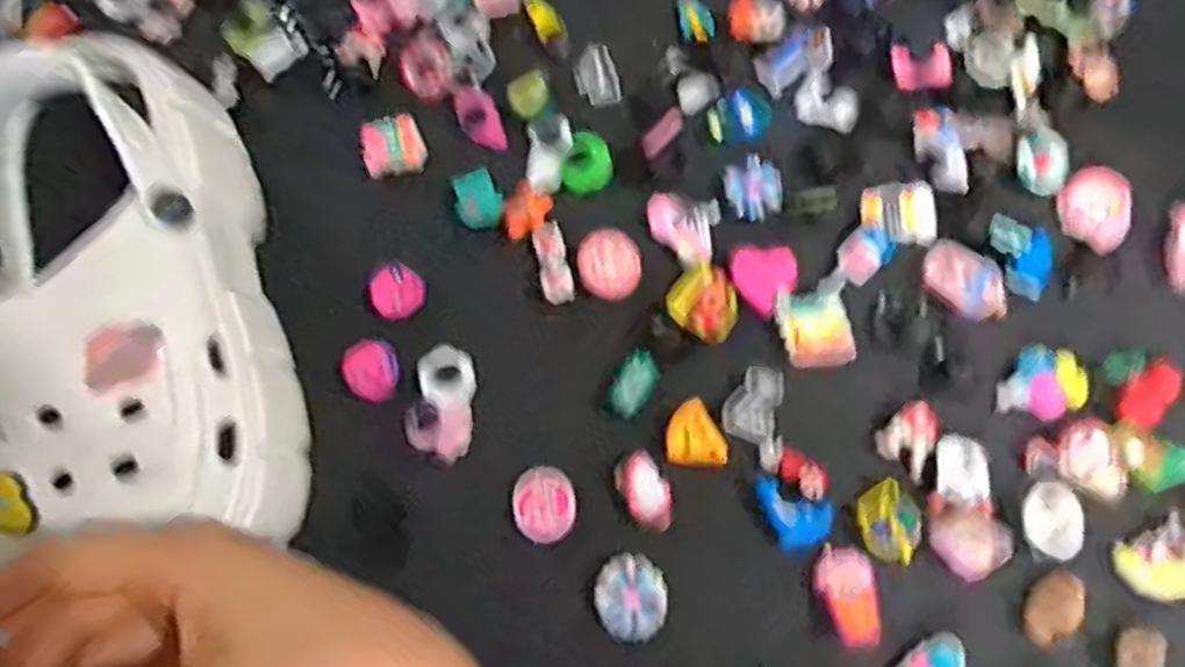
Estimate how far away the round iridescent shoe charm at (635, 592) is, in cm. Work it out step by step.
Opposite edges: (629, 552), (629, 643)
Physical size ≈ 3.5 cm
Apparent size = 643 - 552 = 91 px
Focal length ≈ 810 px
Distance = focal length · physical size / apparent size = 810 · 3.5 / 91 = 31.2 cm
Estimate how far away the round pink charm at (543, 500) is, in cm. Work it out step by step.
Opposite edges: (543, 465), (543, 545)
Physical size ≈ 3.2 cm
Apparent size = 545 - 465 = 80 px
Distance = focal length · physical size / apparent size = 810 · 3.2 / 80 = 32.4 cm
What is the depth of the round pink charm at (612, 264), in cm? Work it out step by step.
Opposite edges: (608, 227), (608, 301)
Physical size ≈ 3.2 cm
Apparent size = 301 - 227 = 74 px
Distance = focal length · physical size / apparent size = 810 · 3.2 / 74 = 35.0 cm
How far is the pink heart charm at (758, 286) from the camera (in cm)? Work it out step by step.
Opposite edges: (765, 247), (765, 319)
Physical size ≈ 3.0 cm
Apparent size = 319 - 247 = 72 px
Distance = focal length · physical size / apparent size = 810 · 3.0 / 72 = 33.8 cm
